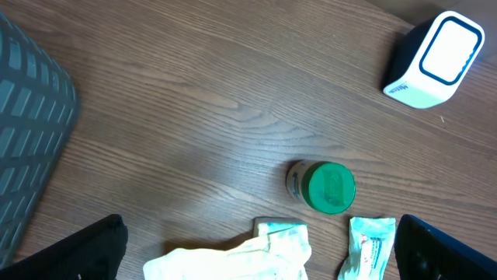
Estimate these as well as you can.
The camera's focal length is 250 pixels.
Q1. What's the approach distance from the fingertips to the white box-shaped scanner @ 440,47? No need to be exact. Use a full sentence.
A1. Ignoring sideways offset, the white box-shaped scanner @ 440,47 is ahead of the fingertips along the gripper's pointing direction by 32cm.

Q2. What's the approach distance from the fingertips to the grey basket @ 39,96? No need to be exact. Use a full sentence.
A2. Ignoring sideways offset, the grey basket @ 39,96 is ahead of the fingertips along the gripper's pointing direction by 15cm.

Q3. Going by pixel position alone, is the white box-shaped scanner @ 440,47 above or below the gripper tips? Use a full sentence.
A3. In the frame, the white box-shaped scanner @ 440,47 is above the gripper tips.

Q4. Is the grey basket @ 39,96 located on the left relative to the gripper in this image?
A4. yes

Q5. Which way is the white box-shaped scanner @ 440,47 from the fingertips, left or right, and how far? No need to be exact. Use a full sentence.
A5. The lateral shift required before the jaws line up with the white box-shaped scanner @ 440,47 is 28cm right.

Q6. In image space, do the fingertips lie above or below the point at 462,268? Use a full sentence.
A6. The fingertips appear above the point at 462,268 in the image.

